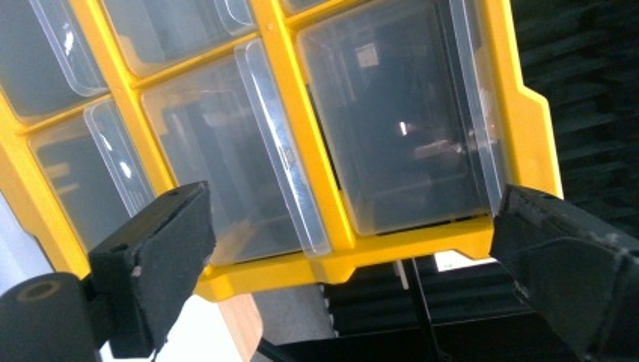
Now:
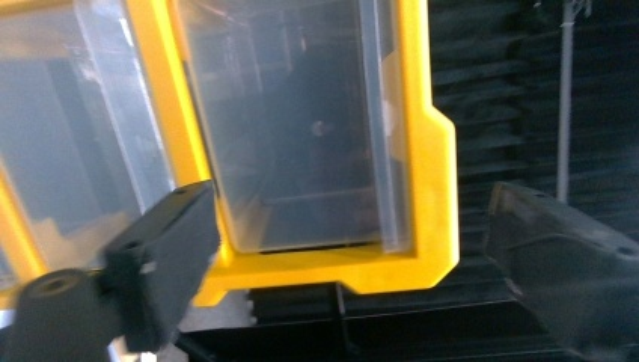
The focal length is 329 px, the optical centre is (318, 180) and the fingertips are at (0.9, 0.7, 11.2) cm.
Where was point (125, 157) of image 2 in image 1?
[272, 163]
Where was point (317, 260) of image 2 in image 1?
[429, 234]
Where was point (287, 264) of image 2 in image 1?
[403, 240]
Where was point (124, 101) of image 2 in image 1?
[269, 120]
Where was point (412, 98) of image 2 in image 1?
[505, 82]
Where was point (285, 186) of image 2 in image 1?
[384, 181]
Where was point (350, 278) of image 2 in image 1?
[464, 246]
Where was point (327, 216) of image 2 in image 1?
[429, 200]
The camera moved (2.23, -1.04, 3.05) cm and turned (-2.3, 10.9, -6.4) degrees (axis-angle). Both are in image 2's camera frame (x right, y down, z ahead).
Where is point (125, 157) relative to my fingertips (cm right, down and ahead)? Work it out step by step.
Same point in image 1: (272, 163)
Lens distortion: small
With the camera's turn undone = (272, 163) rotated by (2.3, -10.9, 6.4) degrees = (209, 140)
Shift in x = 209 - 125 = 84 px
Pixels from centre = 209 - 318 = -109 px
Depth = (focal length * move right - pixels from centre * move ahead) / shift = (329 * 2.23 - (-109) * 3.05) / 84 = (733.67 - (-332.45)) / 84 = 1066.12 / 84 = 12.7 cm
Right of the camera = (x - centre x) * depth / focal length = (125 - 318) * 12.7 / 329 = -7.5 cm
Down from the camera = (y - centre y) * depth / focal length = (157 - 180) * 12.7 / 329 = -0.9 cm
Offset = (right, down, depth) - fingertips = (-7.5, -0.9, 12.7) - (0.9, 0.7, 11.2) = (-8.4, -1.6, 1.5) cm
Is that point where the fingertips would close? no
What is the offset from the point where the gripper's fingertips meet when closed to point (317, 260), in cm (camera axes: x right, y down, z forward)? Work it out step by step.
Same point in image 1: (429, 234)
Lens distortion: small
With the camera's turn undone = (429, 234) rotated by (2.3, -10.9, 6.4) degrees = (357, 227)
Shift in x = 357 - 317 = 40 px
Pixels from centre = 357 - 318 = 39 px
Depth = (focal length * move right - pixels from centre * move ahead) / shift = (329 * 2.23 - 39 * 3.05) / 40 = (733.67 - 118.95) / 40 = 614.72 / 40 = 15.4 cm
Right of the camera = (x - centre x) * depth / focal length = (317 - 318) * 15.4 / 329 = 0.0 cm
Down from the camera = (y - centre y) * depth / focal length = (260 - 180) * 15.4 / 329 = 3.7 cm
Offset = (right, down, depth) - fingertips = (0.0, 3.7, 15.4) - (0.9, 0.7, 11.2) = (-0.9, 3.0, 4.2) cm
Is that point where the fingertips would close? no
